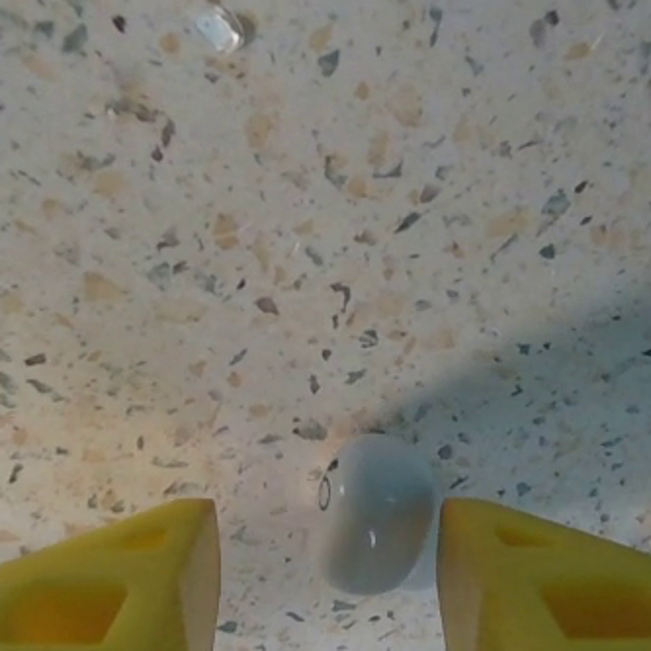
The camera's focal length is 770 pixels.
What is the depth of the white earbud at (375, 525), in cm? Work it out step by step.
Physical span ≈ 2.0 cm
Endpoints: (371, 592), (381, 434)
Span in the image = √((381 − 371)² + (592 − 434)²) = 158 px
Depth = focal length × physical span ÷ span in the image = 770 × 2.0 ÷ 158 = 9.7 cm
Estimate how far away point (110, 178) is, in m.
0.077
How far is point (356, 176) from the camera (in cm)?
8.2
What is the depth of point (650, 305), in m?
0.101
